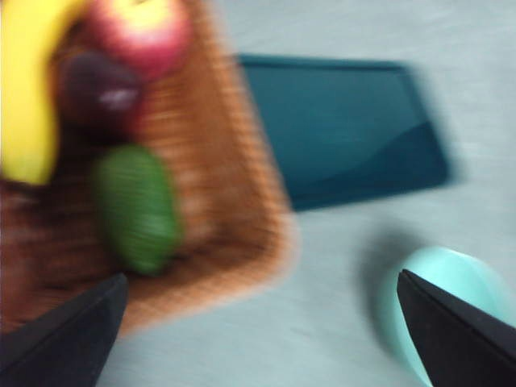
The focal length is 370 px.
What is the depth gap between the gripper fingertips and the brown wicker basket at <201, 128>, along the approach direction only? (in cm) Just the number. 19.3
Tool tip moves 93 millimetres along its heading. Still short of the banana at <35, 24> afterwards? yes
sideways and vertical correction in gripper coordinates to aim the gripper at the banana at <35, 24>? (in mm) left by 155, up by 92
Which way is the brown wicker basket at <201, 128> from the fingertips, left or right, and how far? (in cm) left by 5.2
